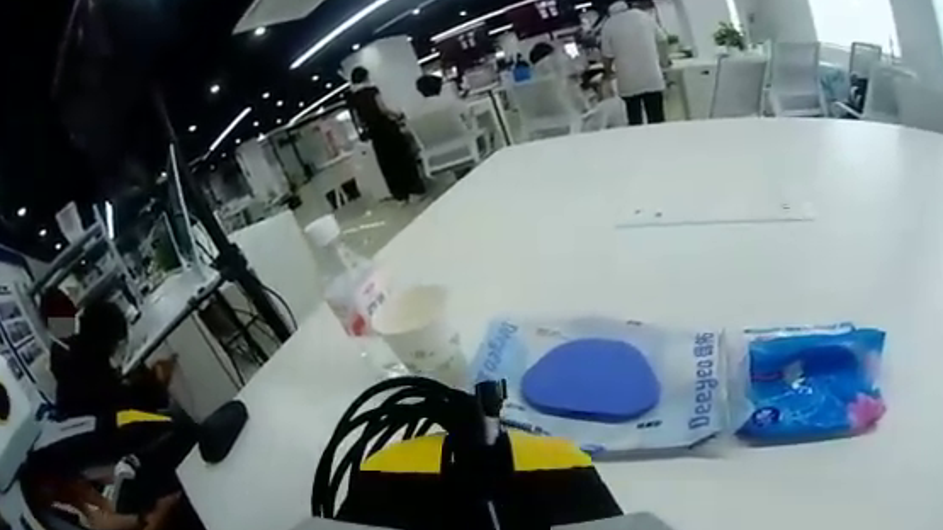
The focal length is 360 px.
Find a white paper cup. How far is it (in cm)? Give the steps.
Position in the image: (410, 321)
Edge pixels: (393, 349), (455, 331)
Apparent size = sqrt((455 - 393)**2 + (349 - 331)**2) = 65 px
Physical size ~ 5.5 cm
Distance from the camera = focal length * physical size / apparent size = 360 * 5.5 / 65 = 30.5 cm
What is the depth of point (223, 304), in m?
1.340
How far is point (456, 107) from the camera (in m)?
2.785
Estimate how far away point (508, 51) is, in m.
3.109
